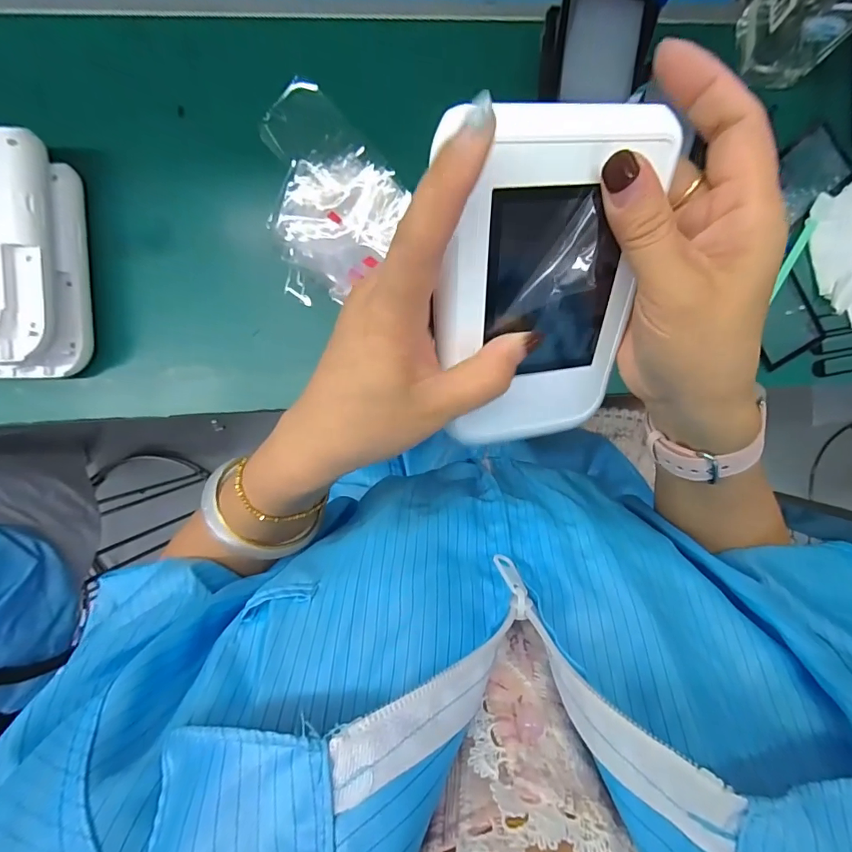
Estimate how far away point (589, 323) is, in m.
0.19
